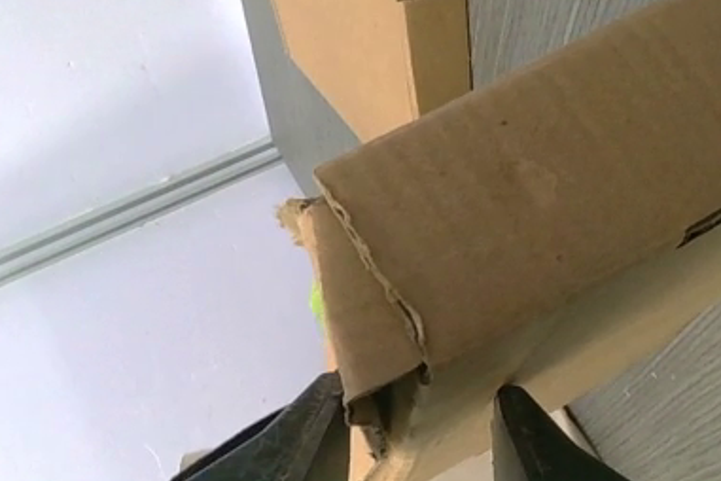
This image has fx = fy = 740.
How far is the box at <528, 237> from the end of the gripper fingers?
=> Approximately 6 cm.
